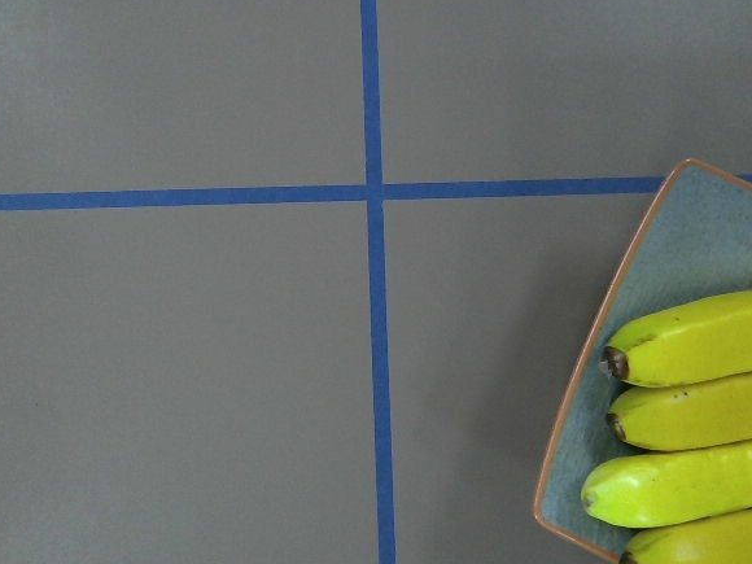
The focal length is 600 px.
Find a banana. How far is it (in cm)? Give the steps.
Position in the image: (699, 340)
Edge pixels: (672, 308), (687, 383)
Apparent span = sqrt((687 - 672)^2 + (383 - 308)^2) = 76 px
Physical span: about 3.8 cm
Distance from the camera = focal length * physical span / apparent span = 600 * 3.8 / 76 = 30.0 cm
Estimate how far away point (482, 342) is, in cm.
37.0
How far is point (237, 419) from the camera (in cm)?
36.4
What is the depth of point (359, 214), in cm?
37.3
